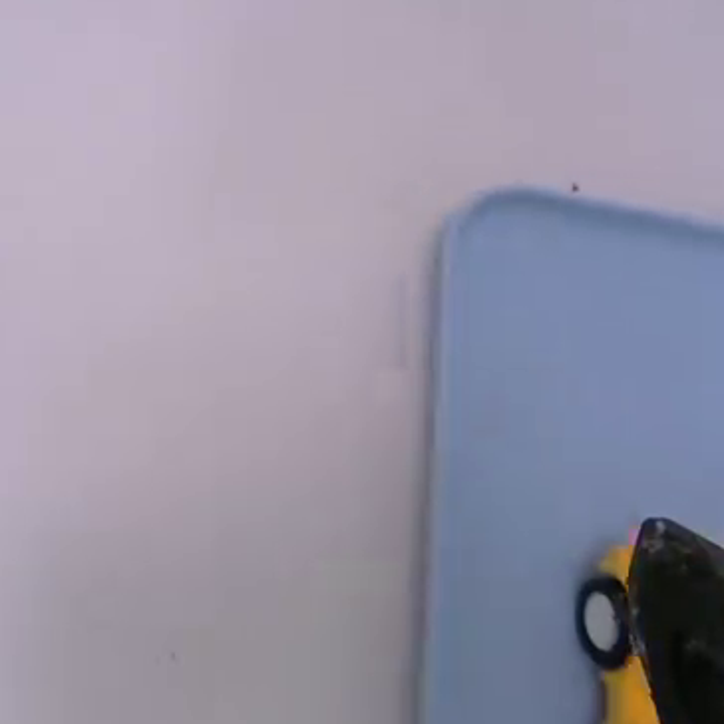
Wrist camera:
1. Left or right: where is the pale hub near x=601, y=621 relative to the jaws? Return JSON.
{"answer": "right"}
2. lateral delta fingertips to the yellow build near x=631, y=705
(Unit: centimetres) Return JSON. Use signs: + is left.
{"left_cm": -11.7}
3. Estimate depth: the pale hub near x=601, y=621. (Unit: centimetres) Return JSON.
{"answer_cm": 25.7}
4. What's the approach distance from the fingertips to the yellow build near x=631, y=705? (Unit: centimetres) Return JSON.
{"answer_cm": 8.8}
5. Estimate the vertical offset, in the gripper's frame, from the end-effector axis to the yellow build near x=631, y=705. (Unit: centimetres) Return JSON. Count down as positive.
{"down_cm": 14.9}
